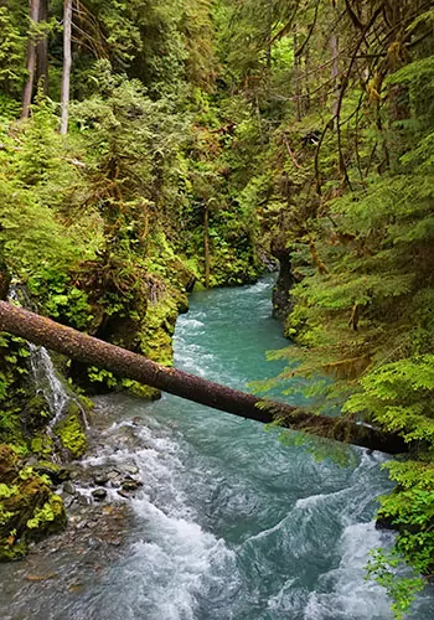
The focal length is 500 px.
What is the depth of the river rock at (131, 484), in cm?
656.2
